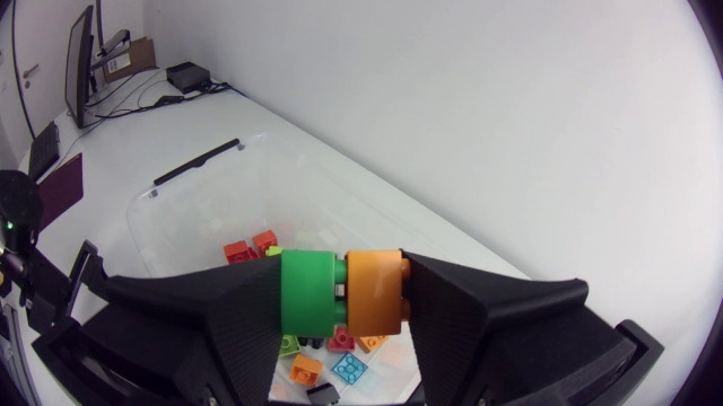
[request] How far do you reckon the orange brick at (x=376, y=292) is from the surface at (x=260, y=88) (centimetres)? Round it. Answer in a sentence.
[reply] As the crow flies, the orange brick at (x=376, y=292) to the surface at (x=260, y=88) is 73 cm.
[request] Does the orange brick at (x=376, y=292) or the surface at (x=454, y=176) sit farther from the camera? Answer in a sentence.
[reply] Between the orange brick at (x=376, y=292) and the surface at (x=454, y=176), the one lying at greater depth is the surface at (x=454, y=176).
[request] More than 10 cm between the camera and the surface at (x=237, y=140)? (yes/no)
[reply] yes
[request] Is the camera closer to the surface at (x=285, y=126) than to the green brick at (x=307, y=291)? (yes/no)
[reply] no
